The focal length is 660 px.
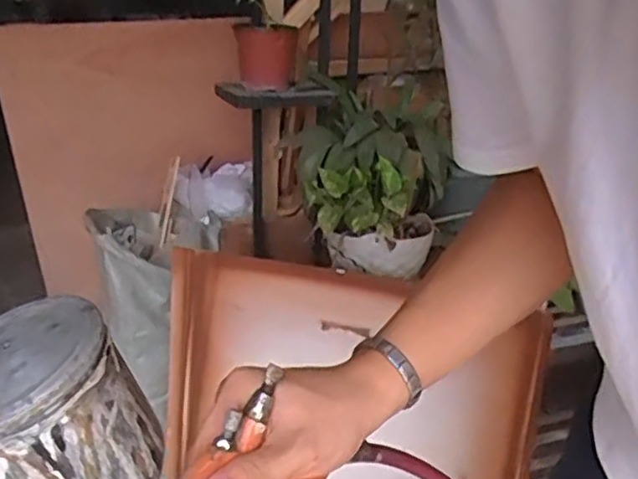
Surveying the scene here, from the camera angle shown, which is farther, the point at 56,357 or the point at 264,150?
the point at 264,150

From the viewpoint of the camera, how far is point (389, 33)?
162.5 centimetres

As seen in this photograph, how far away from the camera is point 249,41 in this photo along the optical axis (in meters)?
1.323

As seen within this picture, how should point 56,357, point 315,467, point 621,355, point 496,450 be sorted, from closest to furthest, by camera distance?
point 56,357 < point 621,355 < point 315,467 < point 496,450

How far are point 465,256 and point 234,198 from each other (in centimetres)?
127.8

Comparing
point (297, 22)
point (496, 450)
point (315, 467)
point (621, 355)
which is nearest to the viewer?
point (621, 355)

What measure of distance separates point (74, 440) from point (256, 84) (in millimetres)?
1132

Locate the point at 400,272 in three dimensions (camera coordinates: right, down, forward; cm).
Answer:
(14.4, 5.9, 116.8)

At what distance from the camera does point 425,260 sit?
4.032 ft

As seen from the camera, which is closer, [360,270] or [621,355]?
[621,355]

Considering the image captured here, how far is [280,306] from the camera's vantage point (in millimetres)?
1153

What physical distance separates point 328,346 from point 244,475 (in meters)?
0.828

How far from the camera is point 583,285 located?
322mm

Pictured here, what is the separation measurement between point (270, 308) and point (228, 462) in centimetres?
82.1

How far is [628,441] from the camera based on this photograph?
494mm

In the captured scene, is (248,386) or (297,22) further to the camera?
(297,22)

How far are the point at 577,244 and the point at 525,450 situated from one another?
86.3cm

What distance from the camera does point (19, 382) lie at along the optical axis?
0.886 ft

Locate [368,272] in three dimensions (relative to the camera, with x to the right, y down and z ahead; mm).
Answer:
(88, 59, 1171)

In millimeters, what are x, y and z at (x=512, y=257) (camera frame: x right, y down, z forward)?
(130, 12, 442)

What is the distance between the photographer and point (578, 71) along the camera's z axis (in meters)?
0.278

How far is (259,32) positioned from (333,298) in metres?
0.567

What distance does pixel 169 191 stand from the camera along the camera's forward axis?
1634mm
